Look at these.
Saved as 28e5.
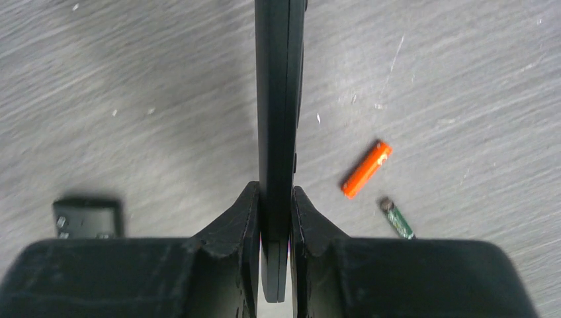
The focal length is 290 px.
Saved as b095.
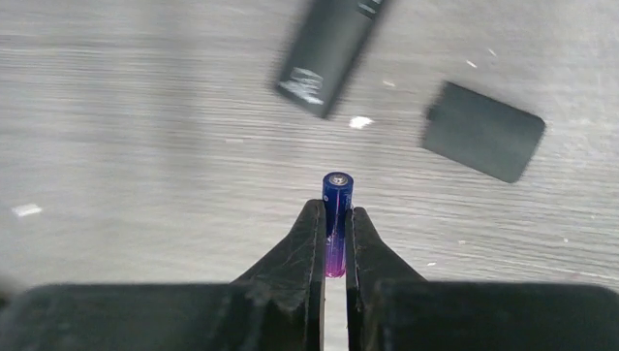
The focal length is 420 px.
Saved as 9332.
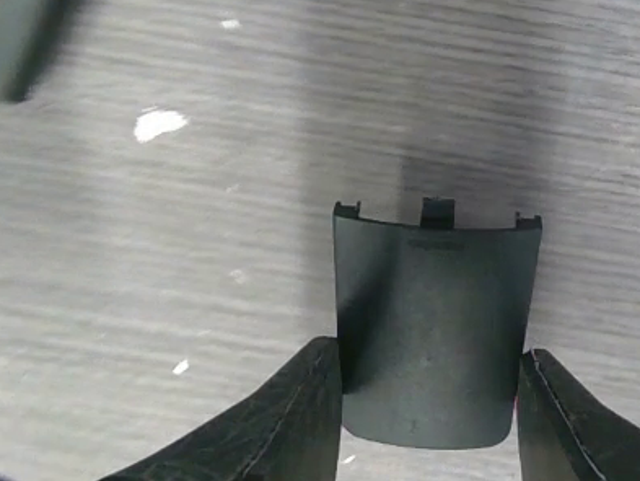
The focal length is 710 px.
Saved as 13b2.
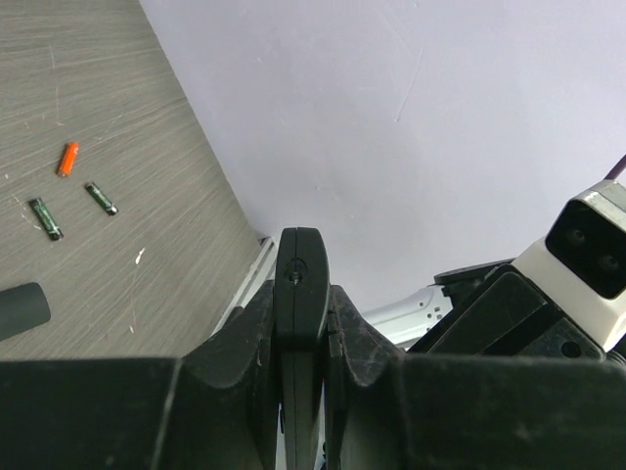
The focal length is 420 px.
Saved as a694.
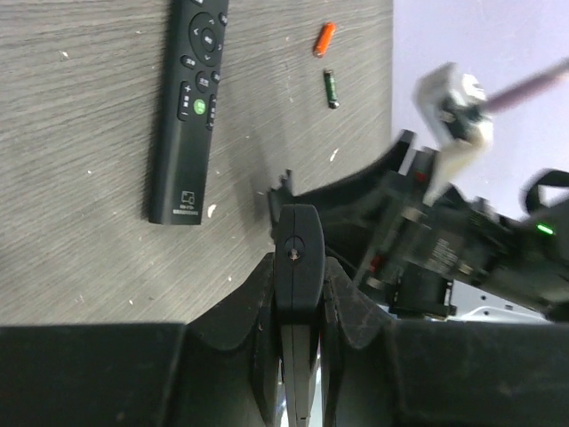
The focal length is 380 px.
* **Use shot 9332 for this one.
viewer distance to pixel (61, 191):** 17 cm
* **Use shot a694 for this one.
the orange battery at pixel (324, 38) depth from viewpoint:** 39 cm
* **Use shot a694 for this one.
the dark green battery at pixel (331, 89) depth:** 42 cm
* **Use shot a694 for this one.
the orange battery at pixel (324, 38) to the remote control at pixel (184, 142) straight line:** 23 cm
